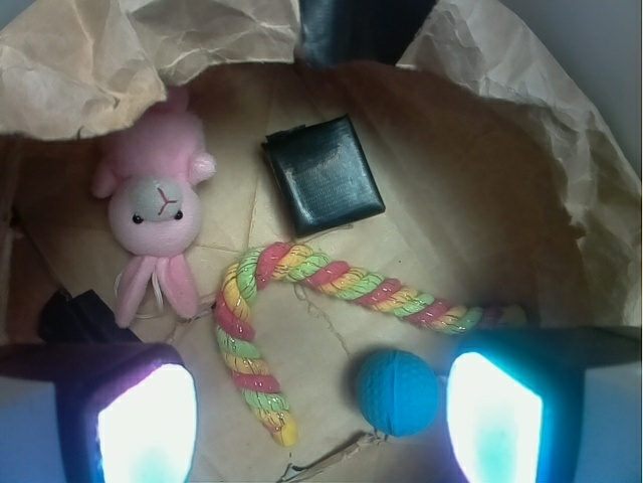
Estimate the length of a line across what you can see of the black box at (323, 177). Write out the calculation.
Physical size ≈ 4.8 cm
Edge pixels: (303, 126), (342, 224)
Apparent size = √((342 − 303)² + (224 − 126)²) = 105 px
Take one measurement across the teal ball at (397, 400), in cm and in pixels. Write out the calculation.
Physical size ≈ 4.1 cm
Edge pixels: (397, 350), (397, 437)
Apparent size = 437 − 350 = 87 px
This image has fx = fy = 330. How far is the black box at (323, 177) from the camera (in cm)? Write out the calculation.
Distance from the camera = focal length × physical size / apparent size = 330 × 4.8 / 105 = 15.1 cm
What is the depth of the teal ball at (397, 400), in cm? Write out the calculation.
Distance from the camera = focal length × physical size / apparent size = 330 × 4.1 / 87 = 15.6 cm
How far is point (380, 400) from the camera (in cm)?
15.4
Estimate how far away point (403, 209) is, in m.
0.18
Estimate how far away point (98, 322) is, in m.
0.15
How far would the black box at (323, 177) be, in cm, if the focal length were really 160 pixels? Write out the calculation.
Distance from the camera = focal length × physical size / apparent size = 160 × 4.8 / 105 = 7.3 cm
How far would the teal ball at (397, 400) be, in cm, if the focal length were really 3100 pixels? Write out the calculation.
Distance from the camera = focal length × physical size / apparent size = 3100 × 4.1 / 87 = 146.1 cm
